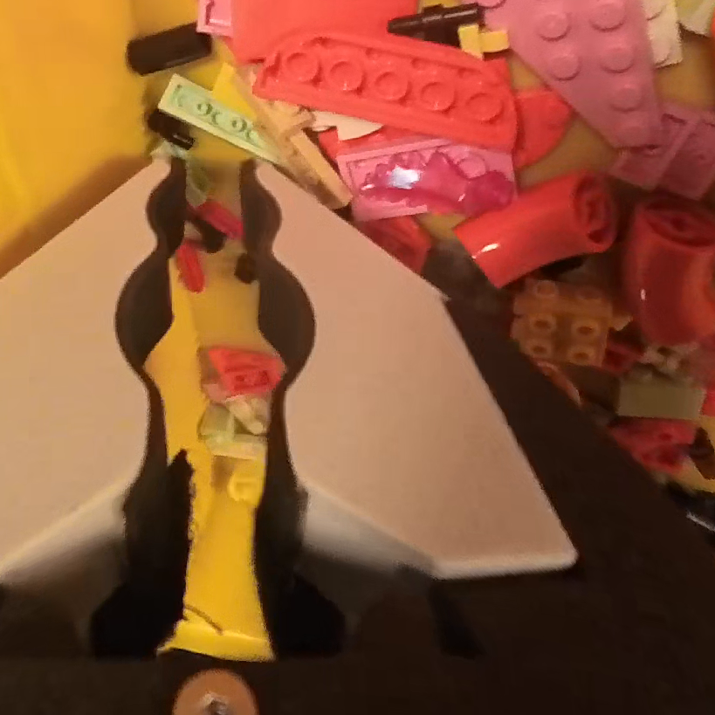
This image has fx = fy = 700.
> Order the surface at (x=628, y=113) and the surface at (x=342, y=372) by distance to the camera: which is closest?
the surface at (x=342, y=372)
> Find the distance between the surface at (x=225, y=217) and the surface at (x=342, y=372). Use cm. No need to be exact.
roughly 8 centimeters
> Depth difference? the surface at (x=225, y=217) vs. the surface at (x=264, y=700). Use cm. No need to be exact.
roughly 10 centimeters
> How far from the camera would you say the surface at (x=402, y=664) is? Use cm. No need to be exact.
roughly 6 centimeters
